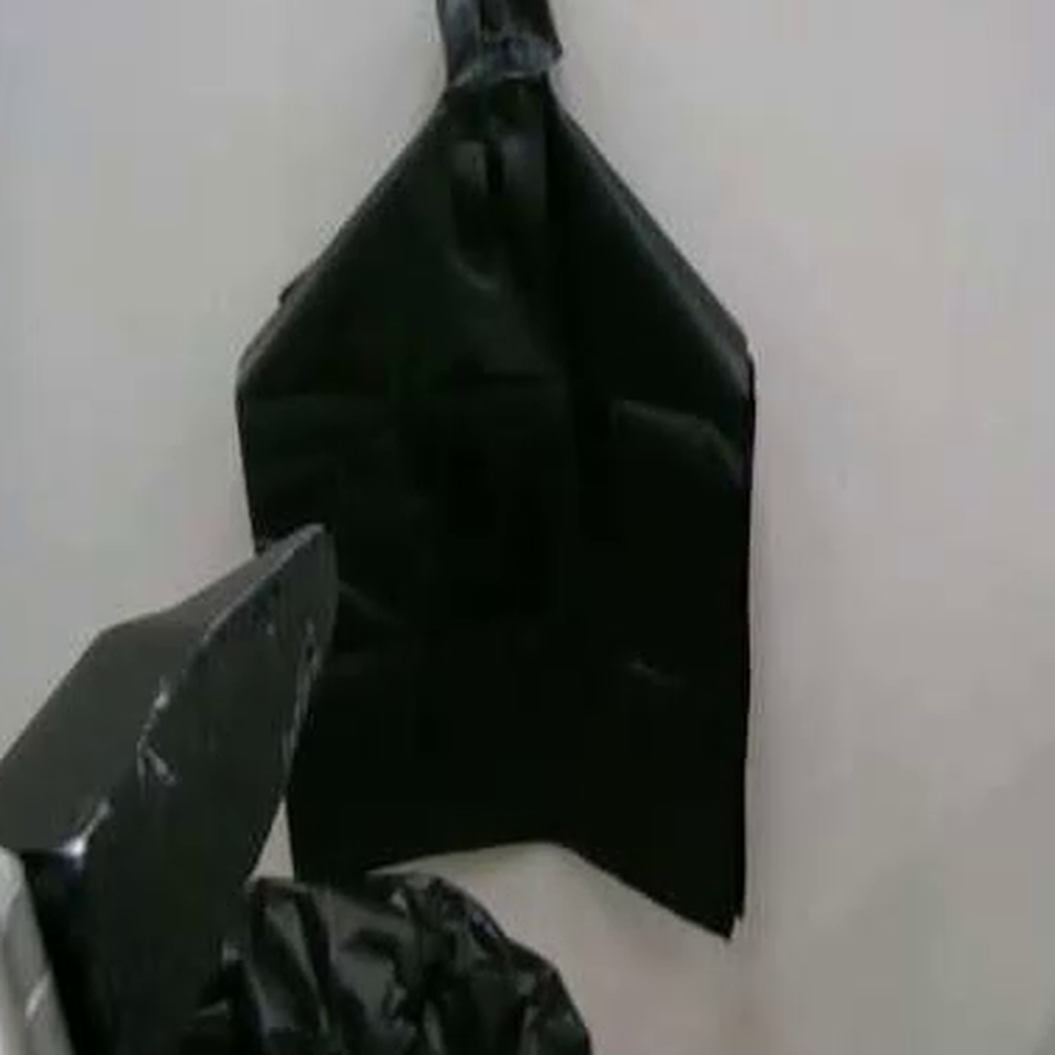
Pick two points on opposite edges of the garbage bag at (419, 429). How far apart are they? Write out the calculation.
Real span ≈ 28.2 cm
Opposite edges: (238, 425), (750, 437)
Span in pixels = √((750 - 238)² + (437 - 425)²) = 512 px
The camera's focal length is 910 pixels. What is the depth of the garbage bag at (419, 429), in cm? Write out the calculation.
Depth = focal length · real span / span in pixels = 910 · 28.2 / 512 = 50.1 cm
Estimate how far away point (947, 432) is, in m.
0.518
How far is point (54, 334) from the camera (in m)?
0.567
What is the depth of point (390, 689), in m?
0.561
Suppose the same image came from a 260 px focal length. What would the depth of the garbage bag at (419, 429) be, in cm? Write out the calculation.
Depth = focal length · real span / span in pixels = 260 · 28.2 / 512 = 14.3 cm
